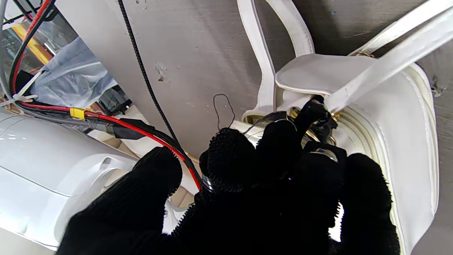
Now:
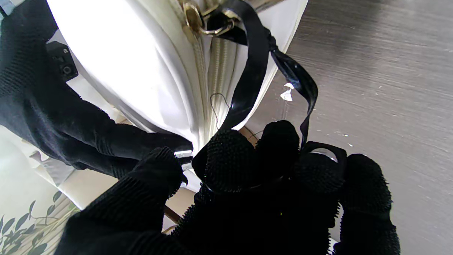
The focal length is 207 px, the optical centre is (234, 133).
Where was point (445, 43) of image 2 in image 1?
out of view
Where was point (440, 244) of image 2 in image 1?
out of view
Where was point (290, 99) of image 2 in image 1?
hidden
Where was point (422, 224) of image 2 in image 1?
out of view
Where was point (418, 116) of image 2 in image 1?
out of view
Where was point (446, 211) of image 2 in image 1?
out of view
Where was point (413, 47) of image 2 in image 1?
out of view
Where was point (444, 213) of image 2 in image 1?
out of view
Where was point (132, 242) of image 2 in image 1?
on the gripper
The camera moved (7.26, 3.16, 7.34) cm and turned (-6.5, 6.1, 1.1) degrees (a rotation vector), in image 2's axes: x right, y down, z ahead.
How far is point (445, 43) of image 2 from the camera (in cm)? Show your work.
In image 1: out of view, so can't triangulate
Depth by eye ≈ 10.3 cm
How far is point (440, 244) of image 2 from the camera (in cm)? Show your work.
In image 1: out of view, so can't triangulate
Depth by eye ≈ 22.7 cm
